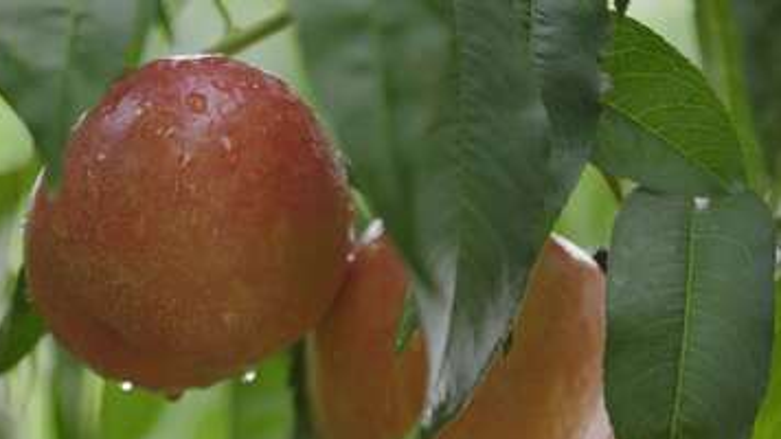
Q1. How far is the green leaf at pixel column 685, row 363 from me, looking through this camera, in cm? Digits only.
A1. 78.7

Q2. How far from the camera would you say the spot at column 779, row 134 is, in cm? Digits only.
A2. 81.7

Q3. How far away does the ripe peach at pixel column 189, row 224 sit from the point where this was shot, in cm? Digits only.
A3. 80.5

